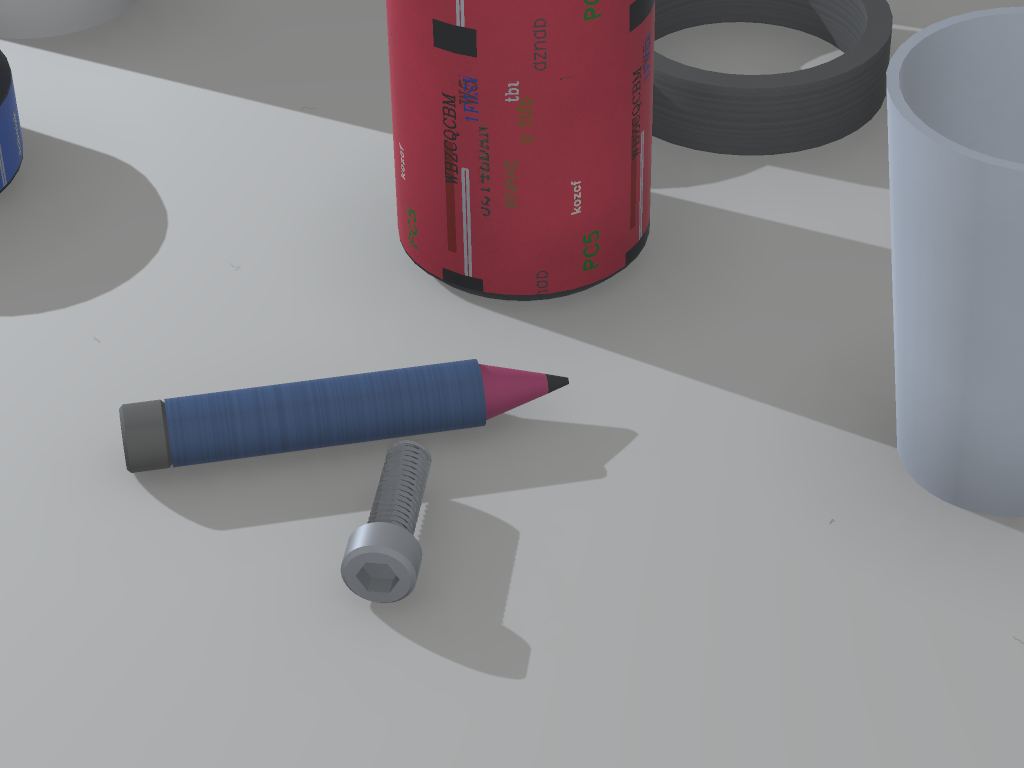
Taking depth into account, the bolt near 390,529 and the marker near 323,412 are 54mm apart.
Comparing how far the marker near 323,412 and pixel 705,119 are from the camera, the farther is pixel 705,119.
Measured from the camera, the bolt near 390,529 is 578mm away.
